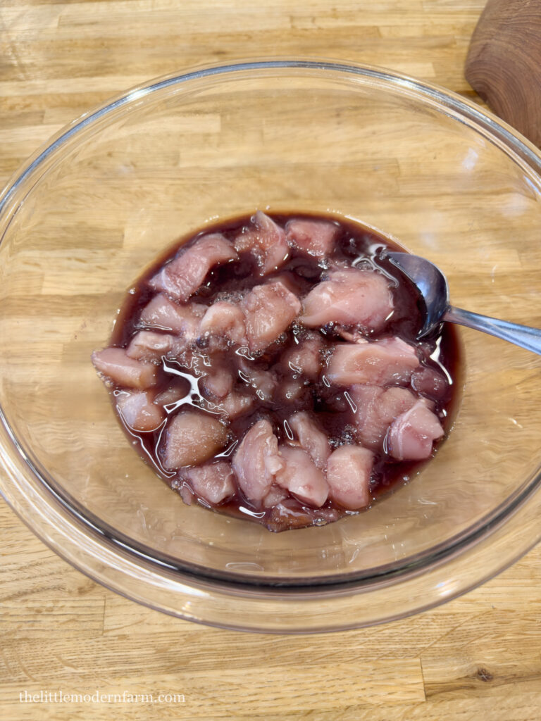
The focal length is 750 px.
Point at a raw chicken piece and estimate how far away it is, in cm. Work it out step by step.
Pixel: (349, 300)
Endpoints: (303, 305), (392, 296)
Size in the image = √((392 − 303)² + (305 − 296)²) = 89 px
True size ≈ 3.8 cm
Distance from the camera = focal length × true size ÷ size in the image = 750 × 3.8 ÷ 89 = 32.0 cm
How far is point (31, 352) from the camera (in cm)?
30.1
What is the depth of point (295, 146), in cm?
36.5
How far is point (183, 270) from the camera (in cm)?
33.5
